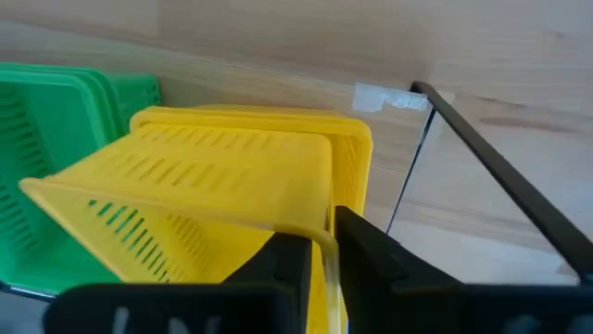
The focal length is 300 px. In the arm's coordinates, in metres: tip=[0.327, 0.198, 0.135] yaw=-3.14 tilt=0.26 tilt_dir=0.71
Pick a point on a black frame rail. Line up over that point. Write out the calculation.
Black frame rail: pixel (571, 242)
Going straight down, the gripper lands at: (343, 115)
Offset right in the picture ≈ 0.060 m
Offset up in the picture ≈ 0.021 m (measured in the arm's xy plane; from this camera angle, the point appears below the landing spot)
Picture right, in the arm's axes = (cos(yaw), sin(yaw)) = (cos(-3.14), sin(-3.14)) = (-1.000, -0.002)
Picture up, in the arm's axes = (-sin(yaw), cos(yaw)) = (0.002, -1.000)
Move = offset right × picture right + offset up × picture up = 0.060 × (-1.000, -0.002) + 0.021 × (0.002, -1.000) = (-0.060, -0.021) m
Target = tip + move = (0.327, 0.198) + (-0.060, -0.021) = (0.267, 0.177) m
Distance to move = √((-0.060)² + (-0.021)²) = 0.064 m
Lined up already (within 0.02 m)? 0.064 ≥ 0.02, so no
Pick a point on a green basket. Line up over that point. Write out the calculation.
Green basket: pixel (69, 106)
Going straight down, the gripper lands at: (343, 115)
Offset right in the picture ≈ -0.200 m
Offset up in the picture ≈ -0.001 m
Picture right, in the arm's axes = (cos(yaw), sin(yaw)) = (cos(-3.14), sin(-3.14)) = (-1.000, -0.002)
Picture up, in the arm's axes = (-sin(yaw), cos(yaw)) = (0.002, -1.000)
Move = offset right × picture right + offset up × picture up = -0.200 × (-1.000, -0.002) + (-0.001) × (0.002, -1.000) = (0.200, 0.001) m
Target = tip + move = (0.327, 0.198) + (0.200, 0.001) = (0.527, 0.199) m
Distance to move = √(0.200² + 0.001²) = 0.200 m
Lined up already (within 0.02 m)? 0.200 ≥ 0.02, so no
